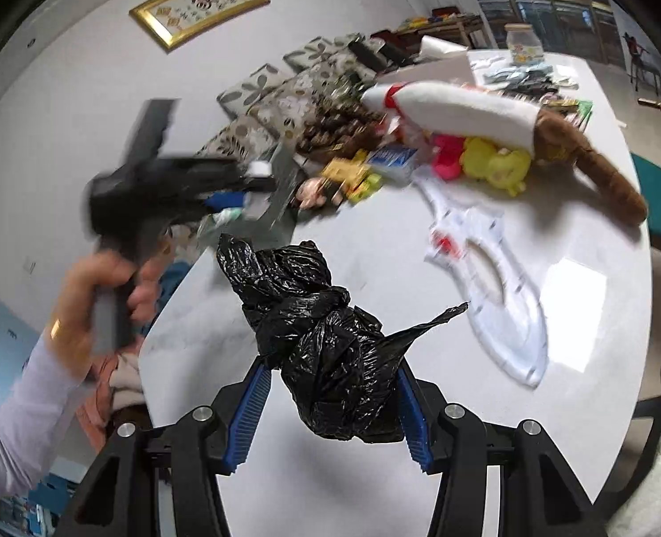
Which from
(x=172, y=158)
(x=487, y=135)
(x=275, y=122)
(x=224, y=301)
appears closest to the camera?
(x=172, y=158)

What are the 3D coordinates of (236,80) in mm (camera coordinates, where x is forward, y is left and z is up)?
(1537, 657, 1366)

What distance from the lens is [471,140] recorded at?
0.971 feet

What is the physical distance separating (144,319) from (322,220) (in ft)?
1.036

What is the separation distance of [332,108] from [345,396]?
55.3 cm

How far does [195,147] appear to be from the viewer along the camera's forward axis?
147.9 cm

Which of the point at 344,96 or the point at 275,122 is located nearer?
the point at 344,96

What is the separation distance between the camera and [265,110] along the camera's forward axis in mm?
1550

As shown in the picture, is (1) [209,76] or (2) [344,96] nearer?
(2) [344,96]

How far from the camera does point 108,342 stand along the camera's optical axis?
150 mm

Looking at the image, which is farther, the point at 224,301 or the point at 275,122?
the point at 275,122

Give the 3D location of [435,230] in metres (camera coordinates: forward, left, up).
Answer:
(0.308, -0.125, 0.047)

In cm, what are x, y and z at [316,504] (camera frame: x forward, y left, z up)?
(19.5, 1.4, -23.0)

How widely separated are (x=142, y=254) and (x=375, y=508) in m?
0.291

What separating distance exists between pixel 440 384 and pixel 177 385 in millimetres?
416

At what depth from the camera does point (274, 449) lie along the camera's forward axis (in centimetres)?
25.4

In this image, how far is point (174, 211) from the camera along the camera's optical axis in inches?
6.89

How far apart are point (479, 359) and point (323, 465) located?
0.602 feet

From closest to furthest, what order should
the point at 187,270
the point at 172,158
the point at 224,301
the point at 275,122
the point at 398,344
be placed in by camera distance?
1. the point at 398,344
2. the point at 172,158
3. the point at 224,301
4. the point at 187,270
5. the point at 275,122

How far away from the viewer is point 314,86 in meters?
1.674

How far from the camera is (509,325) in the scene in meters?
0.208

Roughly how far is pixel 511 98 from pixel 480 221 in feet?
0.542

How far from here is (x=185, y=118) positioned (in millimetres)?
1402
